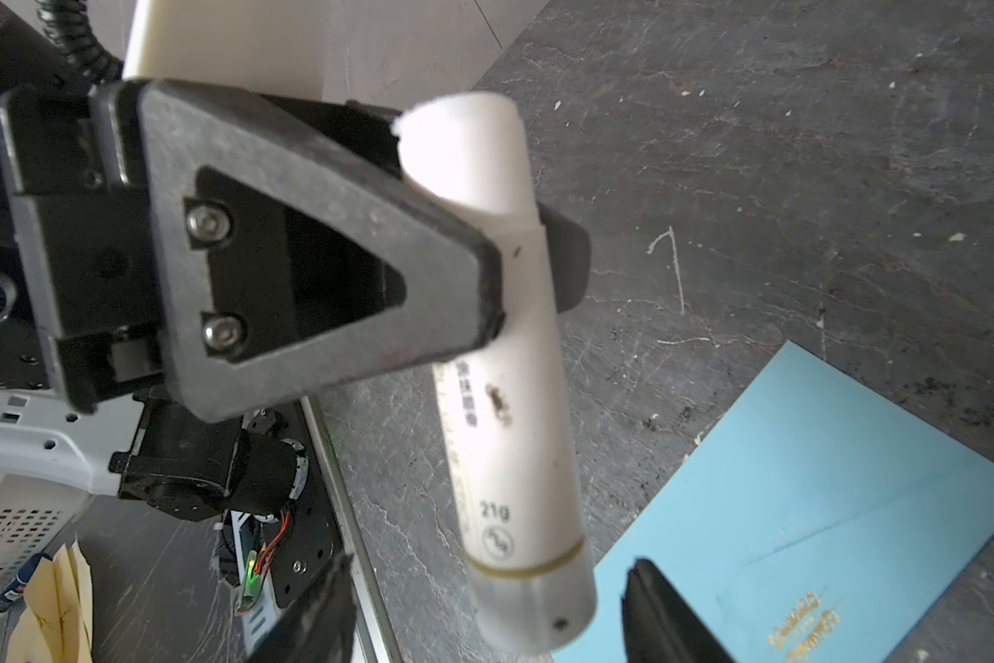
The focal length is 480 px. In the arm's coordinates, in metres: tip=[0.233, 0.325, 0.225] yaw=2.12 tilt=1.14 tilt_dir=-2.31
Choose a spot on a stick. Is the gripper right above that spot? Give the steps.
Stick: at (500, 412)
Where the gripper would land: (483, 577)
Error right in the image ≈ 0.019 m
Error up in the image ≈ 0.019 m
Image right, in the arm's axes = (cos(yaw), sin(yaw)) = (cos(2.12), sin(2.12)) = (-0.522, 0.853)
Image up, in the arm's axes = (-sin(yaw), cos(yaw)) = (-0.853, -0.522)
Move = error right · image right + error up · image up = 0.019 · (-0.522, 0.853) + 0.019 · (-0.853, -0.522) = (-0.026, 0.006) m
New position = tip + move = (0.233, 0.325) + (-0.026, 0.006) = (0.207, 0.331) m
Length of the move = √((-0.026)² + 0.006²) = 0.027 m
Lined up (within 0.02 m)? 0.027 ≥ 0.02, so no
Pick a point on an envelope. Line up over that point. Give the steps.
Envelope: at (832, 529)
Where the gripper would land: (483, 577)
Error right in the image ≈ 0.076 m
Error up in the image ≈ 0.033 m
Image right, in the arm's axes = (cos(yaw), sin(yaw)) = (cos(2.12), sin(2.12)) = (-0.522, 0.853)
Image up, in the arm's axes = (-sin(yaw), cos(yaw)) = (-0.853, -0.522)
Move = error right · image right + error up · image up = 0.076 · (-0.522, 0.853) + 0.033 · (-0.853, -0.522) = (-0.068, 0.048) m
New position = tip + move = (0.233, 0.325) + (-0.068, 0.048) = (0.165, 0.373) m
Length of the move = √((-0.068)² + 0.048²) = 0.083 m
Lined up already (within 0.02 m)? 0.083 ≥ 0.02, so no
